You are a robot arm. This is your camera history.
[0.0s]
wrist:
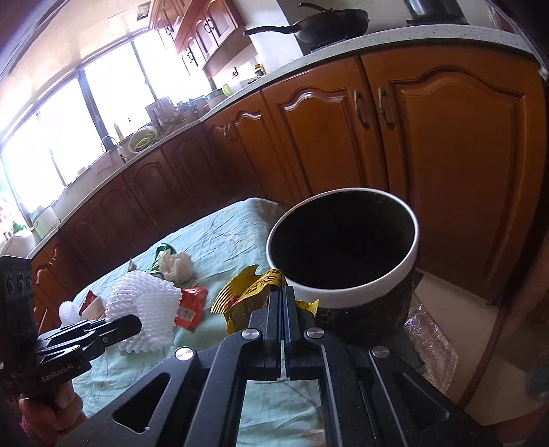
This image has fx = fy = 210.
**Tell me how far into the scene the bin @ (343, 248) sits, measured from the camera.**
roughly 14.4 inches

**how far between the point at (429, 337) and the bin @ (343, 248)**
roughly 11.4 inches

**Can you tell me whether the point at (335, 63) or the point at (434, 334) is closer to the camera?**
the point at (434, 334)

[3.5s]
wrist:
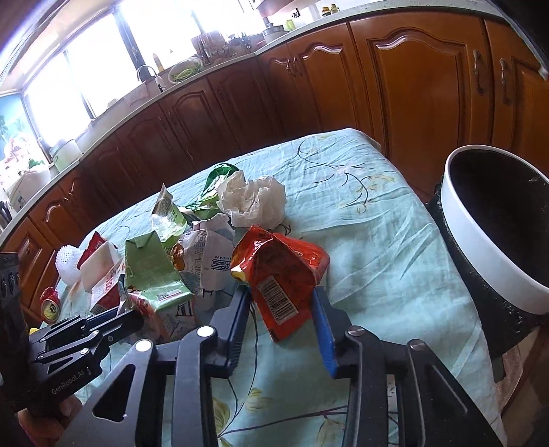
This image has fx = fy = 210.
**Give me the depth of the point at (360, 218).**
roughly 7.1 inches

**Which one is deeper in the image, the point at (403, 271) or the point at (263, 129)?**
the point at (263, 129)

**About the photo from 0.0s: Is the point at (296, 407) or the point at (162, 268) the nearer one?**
the point at (296, 407)

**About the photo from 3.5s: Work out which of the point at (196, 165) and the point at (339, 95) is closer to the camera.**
the point at (339, 95)

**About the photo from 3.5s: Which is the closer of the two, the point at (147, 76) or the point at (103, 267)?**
the point at (103, 267)

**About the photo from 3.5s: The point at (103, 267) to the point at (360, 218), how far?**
roughly 13.3 inches

